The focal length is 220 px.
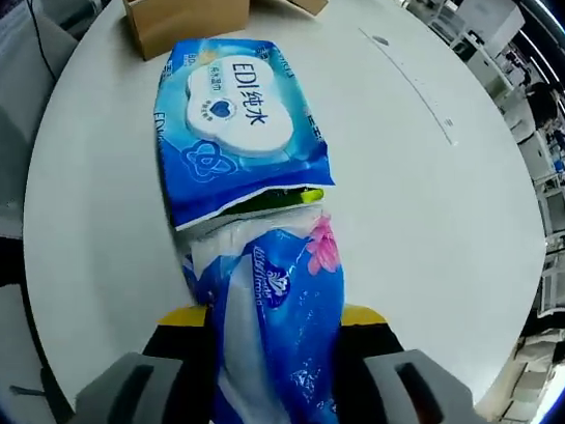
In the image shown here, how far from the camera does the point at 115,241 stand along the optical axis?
0.14m

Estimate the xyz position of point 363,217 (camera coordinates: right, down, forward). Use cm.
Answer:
(7.0, 0.4, 18.0)

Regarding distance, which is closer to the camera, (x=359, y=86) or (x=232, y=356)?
(x=232, y=356)

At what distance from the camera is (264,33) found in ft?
0.78

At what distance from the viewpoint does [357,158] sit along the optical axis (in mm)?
197

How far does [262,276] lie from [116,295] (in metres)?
0.14

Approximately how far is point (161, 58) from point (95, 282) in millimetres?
265

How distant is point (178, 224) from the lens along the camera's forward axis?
4.26 inches

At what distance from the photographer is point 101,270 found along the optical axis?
0.13 meters

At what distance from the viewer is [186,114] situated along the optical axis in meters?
0.13

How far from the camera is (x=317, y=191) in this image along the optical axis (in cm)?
17.2

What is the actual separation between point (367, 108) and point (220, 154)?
18.8 cm

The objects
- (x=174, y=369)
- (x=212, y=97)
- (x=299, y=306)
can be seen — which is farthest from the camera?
(x=212, y=97)

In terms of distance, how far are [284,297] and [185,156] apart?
0.10m

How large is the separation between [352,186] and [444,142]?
195 millimetres

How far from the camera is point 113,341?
0.11m

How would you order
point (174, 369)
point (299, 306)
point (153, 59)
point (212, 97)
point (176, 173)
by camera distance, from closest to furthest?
point (174, 369) < point (299, 306) < point (176, 173) < point (212, 97) < point (153, 59)

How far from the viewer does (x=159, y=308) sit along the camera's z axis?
0.431 ft

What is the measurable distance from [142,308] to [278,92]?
19.6cm

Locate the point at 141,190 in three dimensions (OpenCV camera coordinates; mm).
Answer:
(-115, -18, 152)

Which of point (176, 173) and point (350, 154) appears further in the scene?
point (350, 154)

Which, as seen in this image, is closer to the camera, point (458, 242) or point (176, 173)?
point (176, 173)

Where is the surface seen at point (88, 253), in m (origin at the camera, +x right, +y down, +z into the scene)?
(-0.162, 0.035, 0.128)
